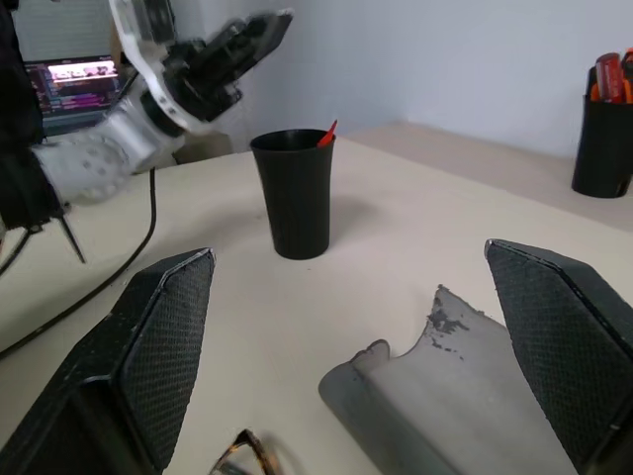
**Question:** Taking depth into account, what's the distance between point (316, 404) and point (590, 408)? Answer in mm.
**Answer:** about 203 mm

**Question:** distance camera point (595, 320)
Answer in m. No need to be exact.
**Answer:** about 0.06 m

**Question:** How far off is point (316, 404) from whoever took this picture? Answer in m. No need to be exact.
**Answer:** about 0.25 m

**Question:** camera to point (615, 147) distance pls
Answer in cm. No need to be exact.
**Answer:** about 46 cm

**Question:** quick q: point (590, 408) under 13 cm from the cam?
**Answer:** yep

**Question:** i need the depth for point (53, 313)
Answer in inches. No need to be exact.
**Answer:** about 14 in

